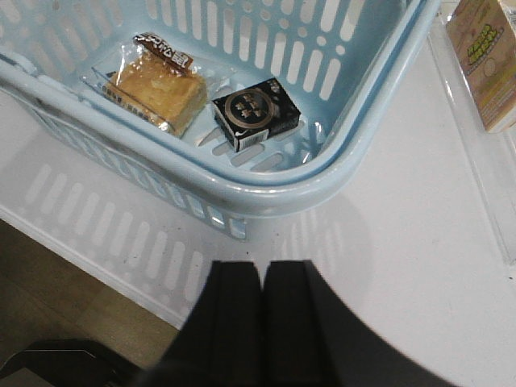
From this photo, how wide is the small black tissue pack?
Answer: 78 millimeters
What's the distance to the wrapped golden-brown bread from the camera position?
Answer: 374 millimeters
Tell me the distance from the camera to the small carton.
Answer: 423 millimeters
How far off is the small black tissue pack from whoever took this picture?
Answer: 397 millimeters
